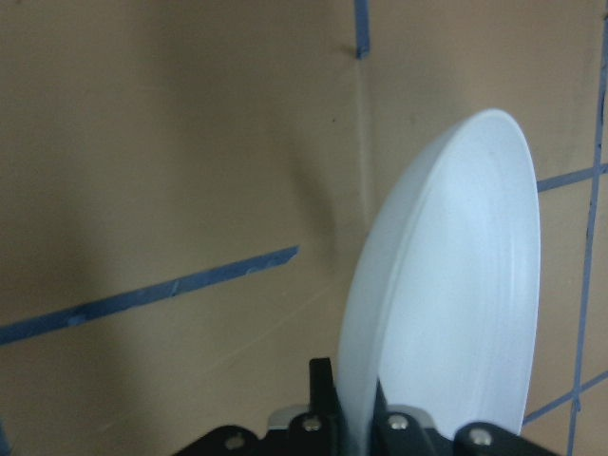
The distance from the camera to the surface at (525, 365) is 10.0 inches.
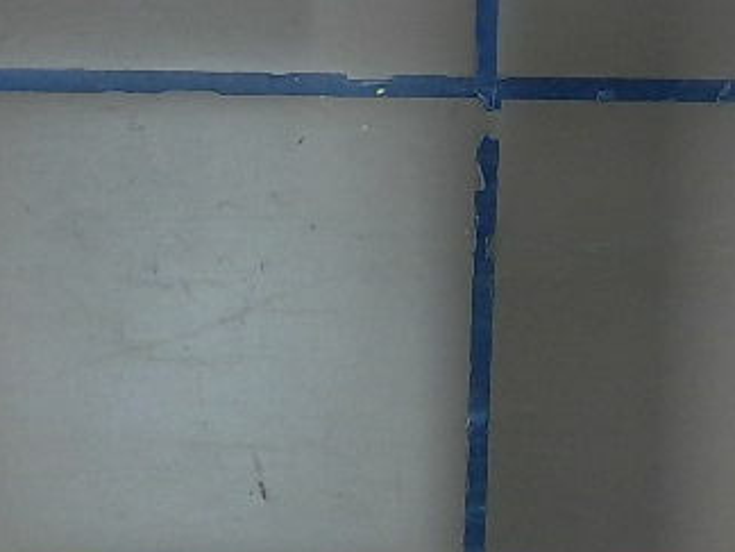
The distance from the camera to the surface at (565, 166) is 18.6 inches.
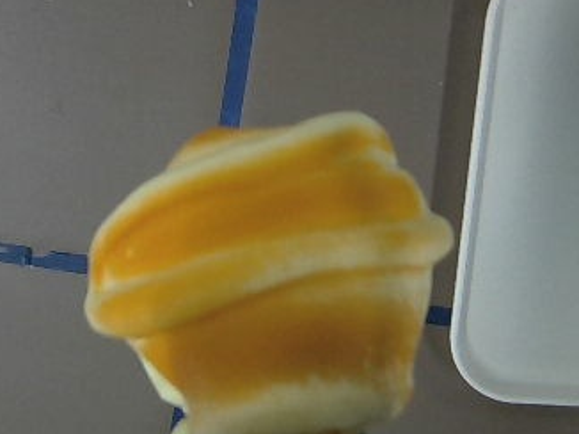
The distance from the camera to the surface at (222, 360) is 5.0 inches.
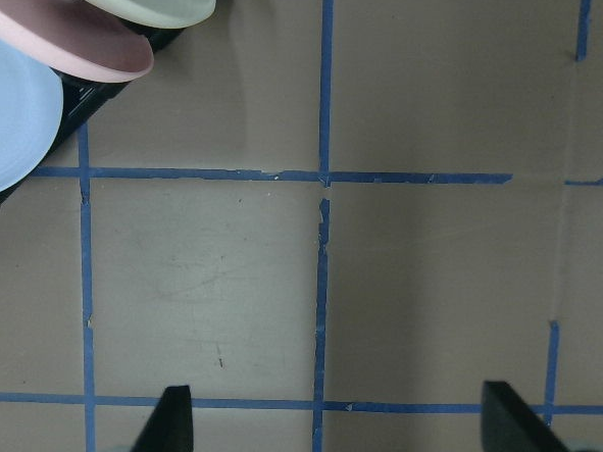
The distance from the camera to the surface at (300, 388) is 19.5 inches.
